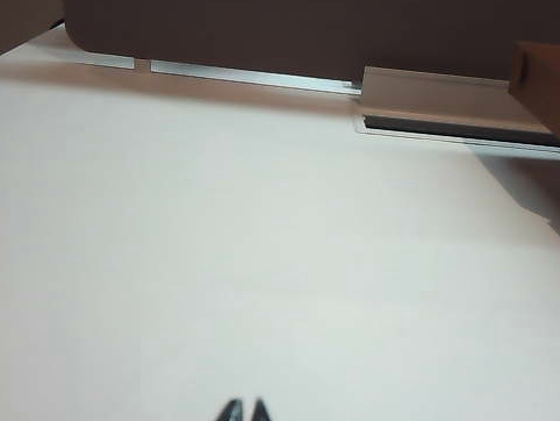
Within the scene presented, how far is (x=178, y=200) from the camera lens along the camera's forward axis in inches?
18.51

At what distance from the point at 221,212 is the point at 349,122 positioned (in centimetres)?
28.7

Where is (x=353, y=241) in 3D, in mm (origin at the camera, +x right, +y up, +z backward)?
(62, -26, -437)

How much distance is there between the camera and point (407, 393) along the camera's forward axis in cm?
30.2

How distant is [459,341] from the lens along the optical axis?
344 mm

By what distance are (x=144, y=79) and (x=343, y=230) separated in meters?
0.441

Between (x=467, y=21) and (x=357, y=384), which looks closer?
(x=357, y=384)

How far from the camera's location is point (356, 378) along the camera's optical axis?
0.309m

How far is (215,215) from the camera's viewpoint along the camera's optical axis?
454mm

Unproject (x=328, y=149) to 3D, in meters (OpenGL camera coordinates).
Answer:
(0.055, 0.070, -0.599)

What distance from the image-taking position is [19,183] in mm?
474

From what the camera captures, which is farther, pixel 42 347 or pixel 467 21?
pixel 467 21

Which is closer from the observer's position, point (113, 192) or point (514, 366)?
point (514, 366)

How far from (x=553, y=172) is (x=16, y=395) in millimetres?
569

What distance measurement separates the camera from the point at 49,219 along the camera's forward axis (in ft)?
1.408

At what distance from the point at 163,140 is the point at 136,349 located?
312mm

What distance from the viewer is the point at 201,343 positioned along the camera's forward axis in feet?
1.064

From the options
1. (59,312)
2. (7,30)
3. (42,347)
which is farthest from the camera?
(7,30)

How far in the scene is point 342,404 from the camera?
0.962ft

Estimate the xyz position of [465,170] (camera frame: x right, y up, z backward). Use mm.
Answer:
(206, 45, -580)

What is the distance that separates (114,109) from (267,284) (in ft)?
1.219

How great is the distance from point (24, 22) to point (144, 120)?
1.370 meters

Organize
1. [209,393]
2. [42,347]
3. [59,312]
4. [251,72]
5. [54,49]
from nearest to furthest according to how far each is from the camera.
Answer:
[209,393], [42,347], [59,312], [251,72], [54,49]
